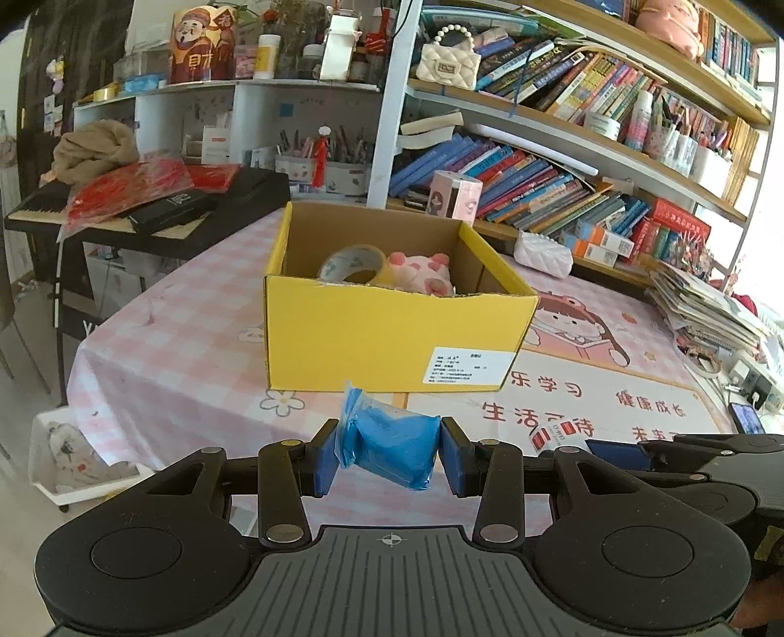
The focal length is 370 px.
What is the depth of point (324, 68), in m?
0.56
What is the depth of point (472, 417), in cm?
34.5
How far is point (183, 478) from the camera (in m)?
0.08
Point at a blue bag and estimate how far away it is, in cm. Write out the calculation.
Pixel: (392, 449)
Opposite edges: (338, 424), (436, 455)
Size in pixels = √((436 − 338)² + (455 − 424)²) = 103 px
Physical size ≈ 3.8 cm
Distance from the camera = focal length × physical size / size in pixels = 370 × 3.8 / 103 = 13.7 cm
